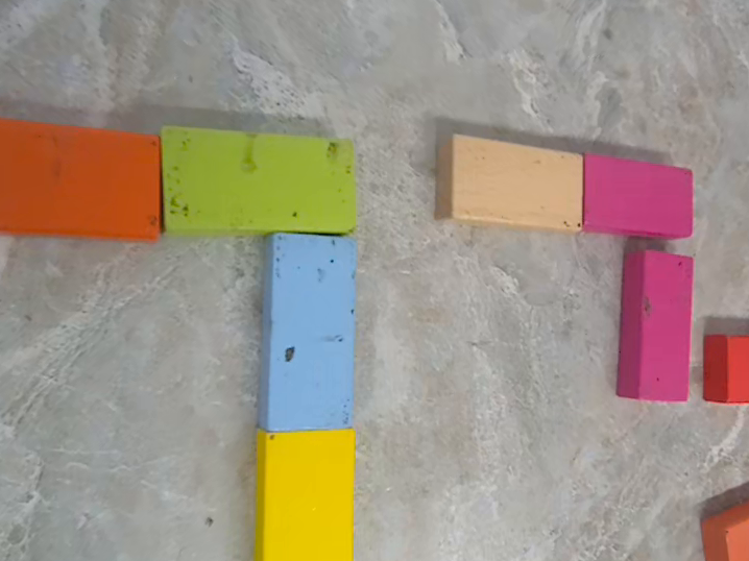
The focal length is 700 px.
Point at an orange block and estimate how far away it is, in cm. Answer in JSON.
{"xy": [16, 177], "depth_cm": 19.4}
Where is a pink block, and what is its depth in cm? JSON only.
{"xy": [656, 312], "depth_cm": 29.8}
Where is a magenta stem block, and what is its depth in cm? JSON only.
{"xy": [635, 195], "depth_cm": 29.4}
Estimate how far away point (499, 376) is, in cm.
27.9
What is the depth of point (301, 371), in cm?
22.8
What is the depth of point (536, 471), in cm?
28.6
